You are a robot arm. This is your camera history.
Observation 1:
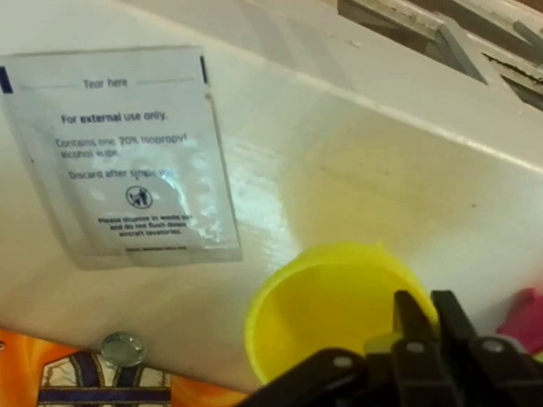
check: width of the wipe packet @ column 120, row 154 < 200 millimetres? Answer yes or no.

Yes

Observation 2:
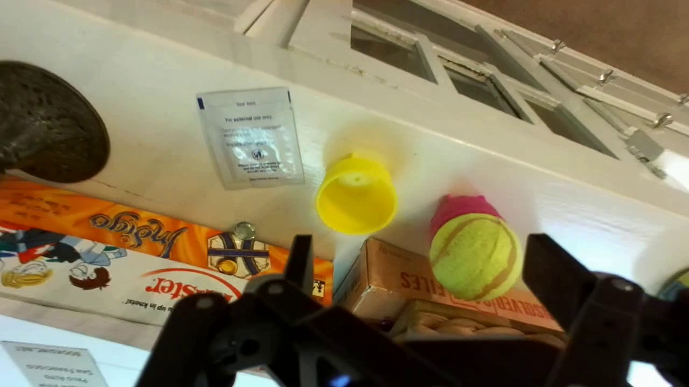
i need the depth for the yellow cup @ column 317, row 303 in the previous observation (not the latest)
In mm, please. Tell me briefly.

187 millimetres, roughly.

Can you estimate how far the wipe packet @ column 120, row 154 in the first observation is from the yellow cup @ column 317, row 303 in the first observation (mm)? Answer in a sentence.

My estimate is 83 millimetres.

